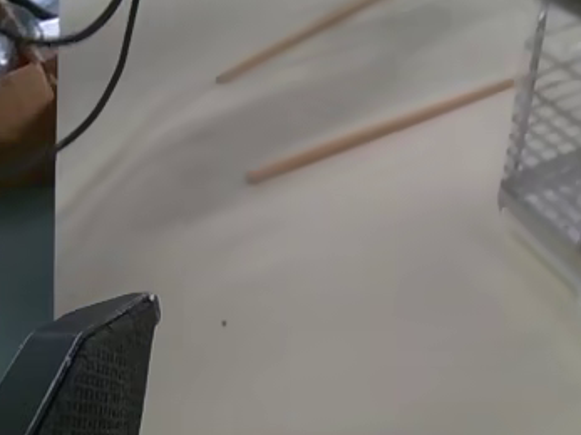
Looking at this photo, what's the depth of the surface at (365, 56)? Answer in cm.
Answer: 51.7 centimeters
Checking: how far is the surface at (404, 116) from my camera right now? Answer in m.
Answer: 0.450 meters
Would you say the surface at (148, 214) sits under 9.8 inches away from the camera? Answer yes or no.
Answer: no
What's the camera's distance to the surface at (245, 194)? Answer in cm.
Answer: 40.3 centimeters
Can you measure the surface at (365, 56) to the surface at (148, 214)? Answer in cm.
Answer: 22.3 centimeters
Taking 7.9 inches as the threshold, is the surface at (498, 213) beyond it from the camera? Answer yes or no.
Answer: yes
